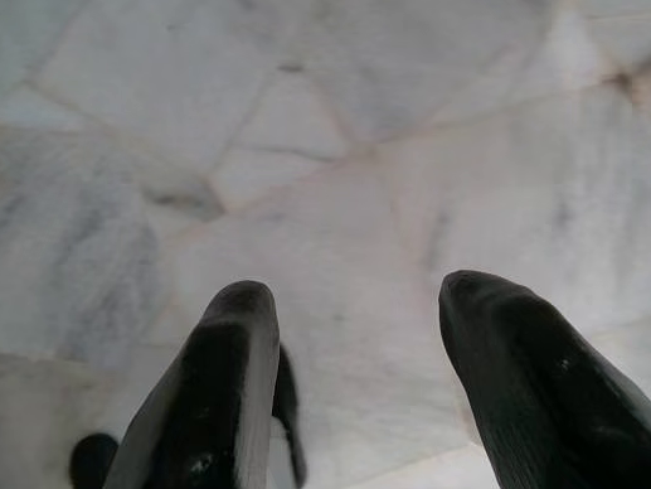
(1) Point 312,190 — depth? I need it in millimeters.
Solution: I'd say 707 millimeters.
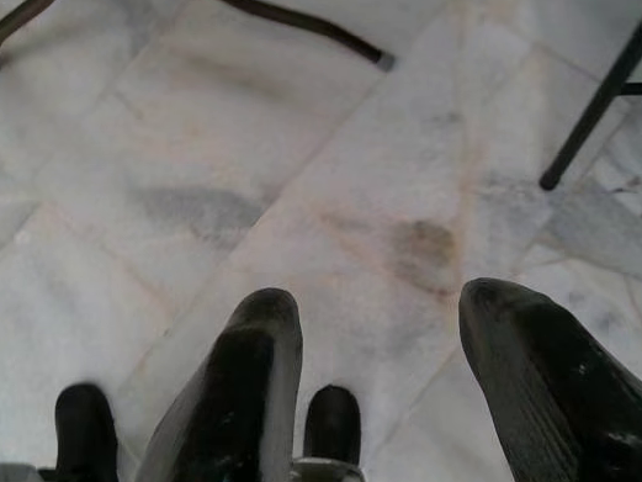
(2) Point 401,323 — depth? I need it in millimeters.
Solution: I'd say 658 millimeters.
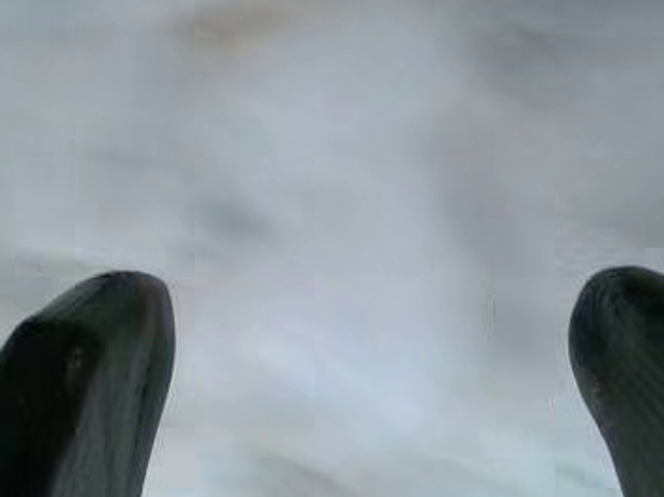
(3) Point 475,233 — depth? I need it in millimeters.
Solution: I'd say 792 millimeters.
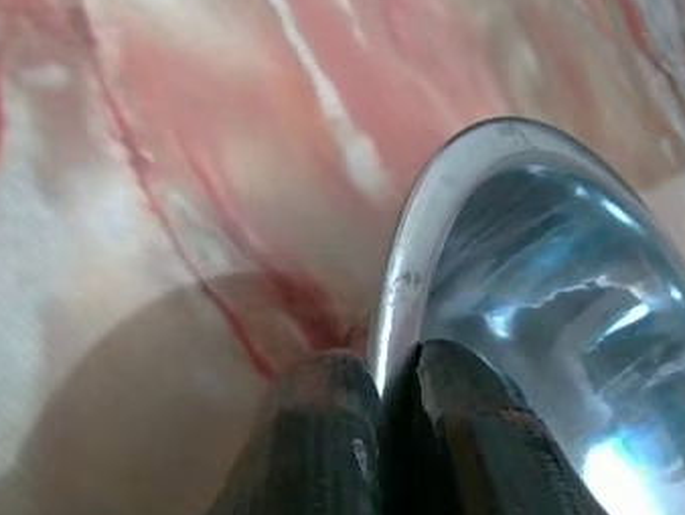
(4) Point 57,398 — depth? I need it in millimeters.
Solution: I'd say 109 millimeters.
